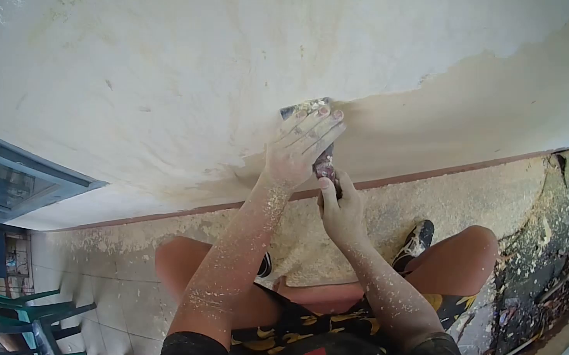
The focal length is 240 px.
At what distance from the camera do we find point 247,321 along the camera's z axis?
0.384 meters

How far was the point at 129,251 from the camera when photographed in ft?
3.074

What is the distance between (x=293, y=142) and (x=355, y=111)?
0.349ft

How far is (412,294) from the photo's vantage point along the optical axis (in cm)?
29.2

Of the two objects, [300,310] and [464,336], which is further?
[464,336]

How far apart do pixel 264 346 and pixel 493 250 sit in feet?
1.555

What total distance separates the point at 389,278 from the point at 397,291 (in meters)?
0.026

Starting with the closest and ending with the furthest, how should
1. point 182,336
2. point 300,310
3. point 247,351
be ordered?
point 182,336, point 247,351, point 300,310

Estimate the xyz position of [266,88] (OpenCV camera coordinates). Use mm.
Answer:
(-20, -99, 250)

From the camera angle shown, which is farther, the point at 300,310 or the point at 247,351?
the point at 300,310

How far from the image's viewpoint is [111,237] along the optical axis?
988 millimetres

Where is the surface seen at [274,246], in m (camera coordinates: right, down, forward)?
(-0.035, 0.249, 0.832)

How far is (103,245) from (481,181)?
1834 mm

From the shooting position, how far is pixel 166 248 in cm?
39.7

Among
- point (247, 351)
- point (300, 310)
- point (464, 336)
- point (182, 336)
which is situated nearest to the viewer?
point (182, 336)

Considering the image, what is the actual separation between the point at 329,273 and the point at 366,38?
74.8 centimetres

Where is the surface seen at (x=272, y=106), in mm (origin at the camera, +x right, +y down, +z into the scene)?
(-15, -88, 288)

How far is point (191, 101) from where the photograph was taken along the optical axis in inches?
9.91

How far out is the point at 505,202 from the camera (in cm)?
66.8

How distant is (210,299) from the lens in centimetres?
27.5

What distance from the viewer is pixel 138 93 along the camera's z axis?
20.9cm

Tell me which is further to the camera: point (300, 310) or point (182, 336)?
point (300, 310)

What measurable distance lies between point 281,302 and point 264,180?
0.934ft
